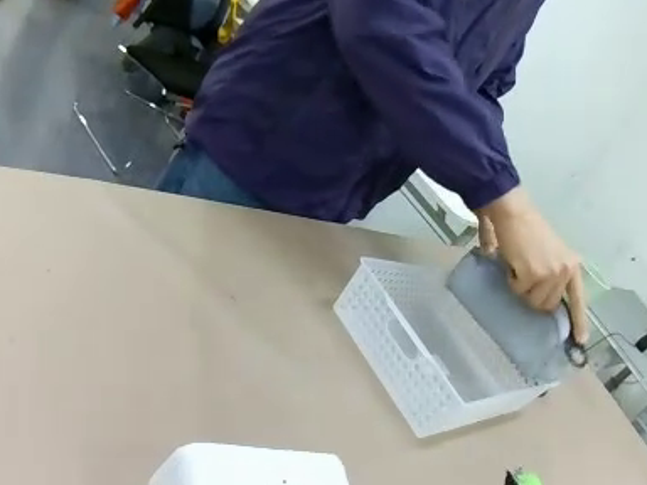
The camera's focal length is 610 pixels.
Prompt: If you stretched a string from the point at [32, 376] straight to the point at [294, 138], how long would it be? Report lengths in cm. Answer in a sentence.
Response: Going straight from the point at [32, 376] to the point at [294, 138] covers 52.5 cm.

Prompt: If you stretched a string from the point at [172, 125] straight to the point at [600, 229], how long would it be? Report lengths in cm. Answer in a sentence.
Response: Going straight from the point at [172, 125] to the point at [600, 229] covers 232.4 cm.

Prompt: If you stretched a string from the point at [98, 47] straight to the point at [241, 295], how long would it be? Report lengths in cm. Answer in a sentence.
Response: Going straight from the point at [98, 47] to the point at [241, 295] covers 304.4 cm.

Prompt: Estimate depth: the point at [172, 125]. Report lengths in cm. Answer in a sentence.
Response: Along the camera's viewing axis, the point at [172, 125] is 297.7 cm out.

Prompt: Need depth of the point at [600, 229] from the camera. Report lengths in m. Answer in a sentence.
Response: The distance from the camera to the point at [600, 229] is 3.122 m.

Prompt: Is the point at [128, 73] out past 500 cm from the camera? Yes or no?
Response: no

